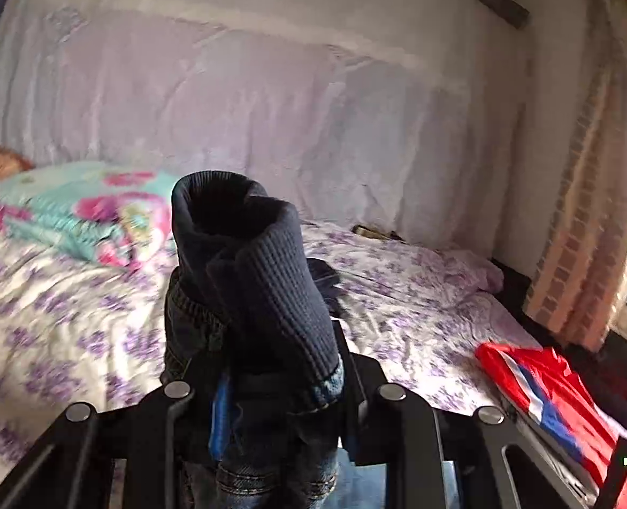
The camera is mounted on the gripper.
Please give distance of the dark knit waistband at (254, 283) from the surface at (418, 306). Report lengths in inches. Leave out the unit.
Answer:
32.7
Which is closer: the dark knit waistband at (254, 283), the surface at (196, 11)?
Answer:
dark knit waistband at (254, 283)
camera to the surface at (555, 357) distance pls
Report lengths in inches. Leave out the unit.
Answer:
21.4
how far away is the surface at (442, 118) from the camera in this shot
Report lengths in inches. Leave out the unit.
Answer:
36.9
